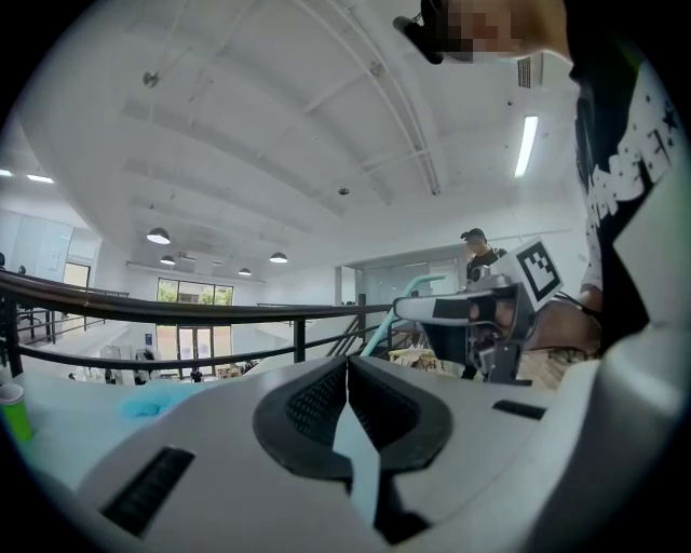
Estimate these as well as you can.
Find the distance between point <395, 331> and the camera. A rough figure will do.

205 cm

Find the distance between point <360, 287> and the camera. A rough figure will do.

618 cm

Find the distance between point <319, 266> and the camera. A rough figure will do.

553 cm

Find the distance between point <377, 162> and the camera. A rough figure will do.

291 cm

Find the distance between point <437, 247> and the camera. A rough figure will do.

342 cm

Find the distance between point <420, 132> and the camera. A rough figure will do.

187 cm

